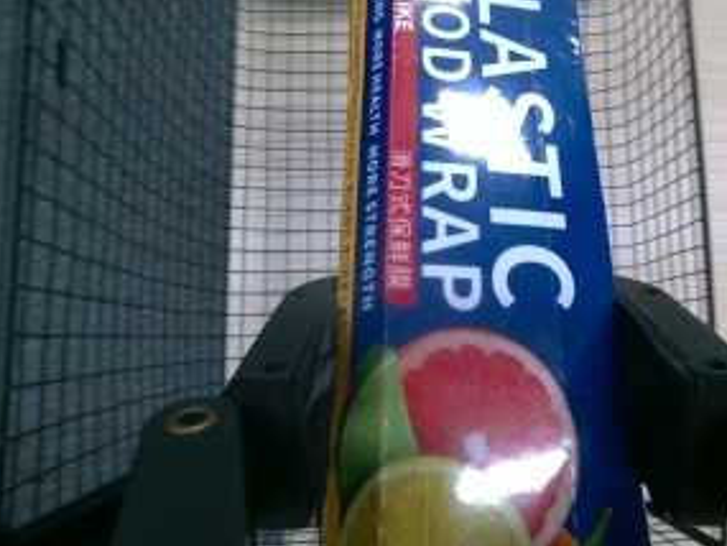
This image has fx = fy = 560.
What's the straight distance from the spot at pixel 230,450 over to the spot at pixel 368,304? Measure in centimeters. Roughly is fine. Answer: 3 cm.
Work out how far the spot at pixel 460,307 is from the spot at pixel 241,307. Measure in centimeters. Roughly is fine. Answer: 31 cm.
What depth does the camera see the spot at pixel 460,307 at? Measure in centimeters. Roughly is fine. Answer: 8 cm.
Is the spot at pixel 396,378 more in the foreground than the spot at pixel 623,144? Return a boolean. Answer: True
The spot at pixel 368,304 or the spot at pixel 241,307, farther from camera? Answer: The spot at pixel 241,307.
For the log: distance between the spot at pixel 580,287 and the spot at pixel 396,378? Measure in centimeters. Roughly is fine. Answer: 3 cm.
the spot at pixel 230,450 further from lens than the spot at pixel 580,287
Return a boolean. Answer: False
